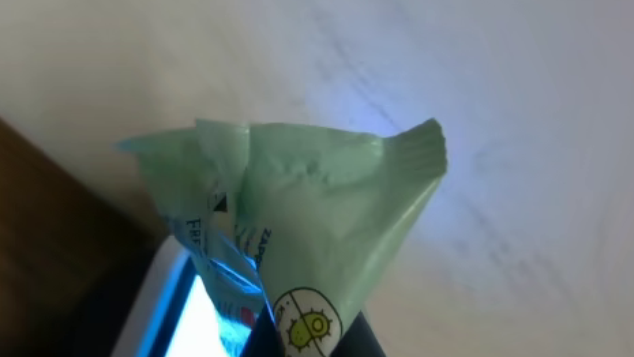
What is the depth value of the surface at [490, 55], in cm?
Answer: 15.2
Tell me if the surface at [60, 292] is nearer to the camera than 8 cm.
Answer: no
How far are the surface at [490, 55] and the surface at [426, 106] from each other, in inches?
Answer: 1.1
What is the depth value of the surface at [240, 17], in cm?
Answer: 15.3
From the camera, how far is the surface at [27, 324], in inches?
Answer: 6.5
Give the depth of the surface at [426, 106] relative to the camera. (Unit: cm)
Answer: 16.7
